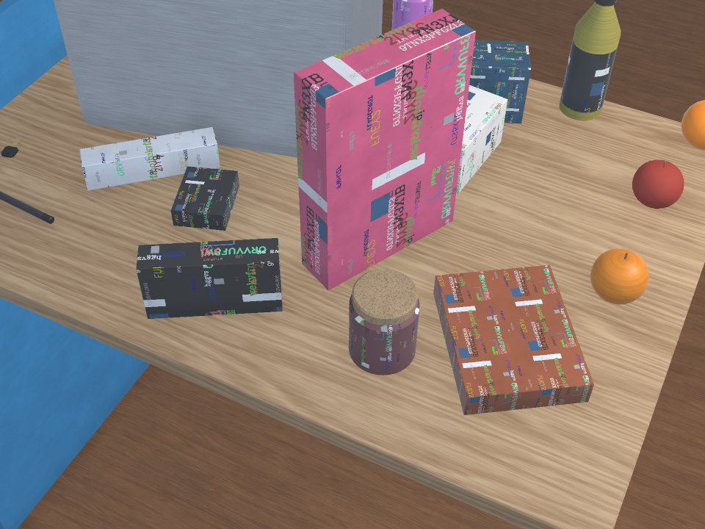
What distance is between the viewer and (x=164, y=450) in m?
2.040

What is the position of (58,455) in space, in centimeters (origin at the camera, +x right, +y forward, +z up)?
(-60.8, 196.2, -39.6)

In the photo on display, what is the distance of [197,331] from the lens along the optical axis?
1.123 metres

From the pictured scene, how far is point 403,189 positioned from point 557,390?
0.297m

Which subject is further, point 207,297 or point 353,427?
point 207,297

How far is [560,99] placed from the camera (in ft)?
4.632

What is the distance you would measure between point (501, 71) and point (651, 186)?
0.861ft

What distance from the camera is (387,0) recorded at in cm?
325.2

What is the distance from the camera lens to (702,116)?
1313 millimetres

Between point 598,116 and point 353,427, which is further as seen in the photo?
point 598,116

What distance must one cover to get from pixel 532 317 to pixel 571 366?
0.078m

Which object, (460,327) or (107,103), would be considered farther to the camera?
(107,103)

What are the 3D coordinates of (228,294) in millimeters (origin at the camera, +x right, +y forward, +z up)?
(-146, 1115, -36)

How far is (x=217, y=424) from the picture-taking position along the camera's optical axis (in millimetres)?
2086

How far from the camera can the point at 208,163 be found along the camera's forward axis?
51.57 inches

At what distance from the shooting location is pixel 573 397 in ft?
3.442

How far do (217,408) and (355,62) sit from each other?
127.5cm
